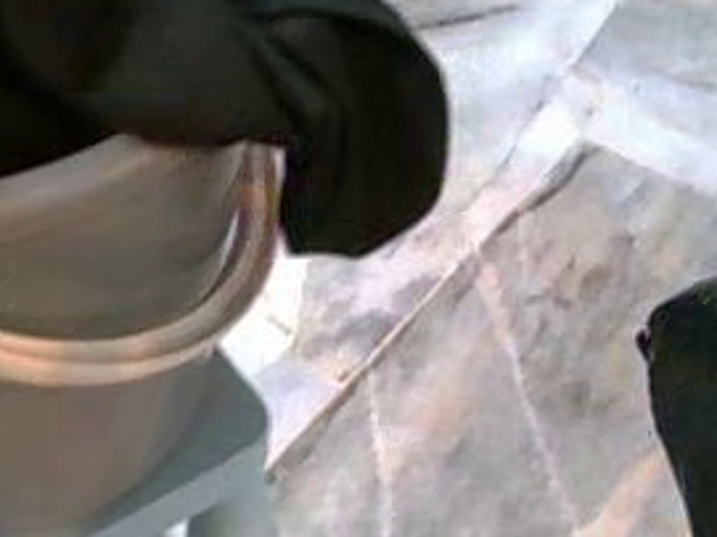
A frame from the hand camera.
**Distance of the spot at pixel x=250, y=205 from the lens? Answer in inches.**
17.3 in

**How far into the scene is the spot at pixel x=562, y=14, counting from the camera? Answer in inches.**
49.3 in

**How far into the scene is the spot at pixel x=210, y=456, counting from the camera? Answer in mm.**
571 mm

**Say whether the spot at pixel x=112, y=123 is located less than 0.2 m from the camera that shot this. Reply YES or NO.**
NO

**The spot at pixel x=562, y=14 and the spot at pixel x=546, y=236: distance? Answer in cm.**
33.3 cm

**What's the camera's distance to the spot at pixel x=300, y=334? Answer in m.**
0.938 m

